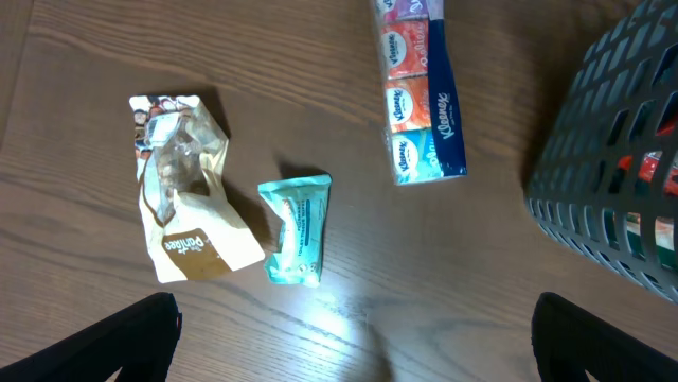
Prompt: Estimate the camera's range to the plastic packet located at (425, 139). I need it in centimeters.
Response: Somewhere near 34.4 centimeters.

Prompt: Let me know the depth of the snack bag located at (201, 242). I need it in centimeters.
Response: Around 37.8 centimeters.

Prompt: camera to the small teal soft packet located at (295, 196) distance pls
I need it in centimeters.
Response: It's 36.8 centimeters away.

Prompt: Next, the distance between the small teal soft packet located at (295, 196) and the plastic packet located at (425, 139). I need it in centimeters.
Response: My estimate is 14.7 centimeters.

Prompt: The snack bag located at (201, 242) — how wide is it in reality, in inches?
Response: Just about 4.2 inches.

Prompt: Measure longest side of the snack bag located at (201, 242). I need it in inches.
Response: Approximately 8.9 inches.

